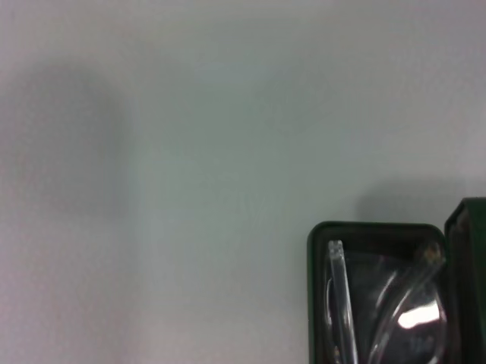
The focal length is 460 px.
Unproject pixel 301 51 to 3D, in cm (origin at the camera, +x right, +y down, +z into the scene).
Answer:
(3.2, -7.8, 27.2)

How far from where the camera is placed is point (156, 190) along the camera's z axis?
9.85 inches

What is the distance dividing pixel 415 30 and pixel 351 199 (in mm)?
108

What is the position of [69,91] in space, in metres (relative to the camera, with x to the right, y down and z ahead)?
(-0.102, -0.052, 0.263)

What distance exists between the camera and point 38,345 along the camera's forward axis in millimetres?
227

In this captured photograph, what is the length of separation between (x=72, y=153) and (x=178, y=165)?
58 millimetres

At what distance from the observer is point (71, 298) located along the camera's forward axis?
0.23 metres

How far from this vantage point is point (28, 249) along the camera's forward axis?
0.785ft

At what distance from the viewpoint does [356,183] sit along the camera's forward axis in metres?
0.25

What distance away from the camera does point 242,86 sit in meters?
0.27

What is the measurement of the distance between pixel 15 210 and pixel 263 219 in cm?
13.0

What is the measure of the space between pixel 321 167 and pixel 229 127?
5.7 cm

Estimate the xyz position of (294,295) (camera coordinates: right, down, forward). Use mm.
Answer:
(24, 58, 238)

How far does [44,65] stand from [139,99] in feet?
0.19

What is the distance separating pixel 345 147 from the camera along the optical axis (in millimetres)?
259

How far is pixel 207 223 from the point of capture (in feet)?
0.81

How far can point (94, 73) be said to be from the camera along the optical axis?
26.6cm

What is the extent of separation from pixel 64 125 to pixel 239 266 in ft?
0.41
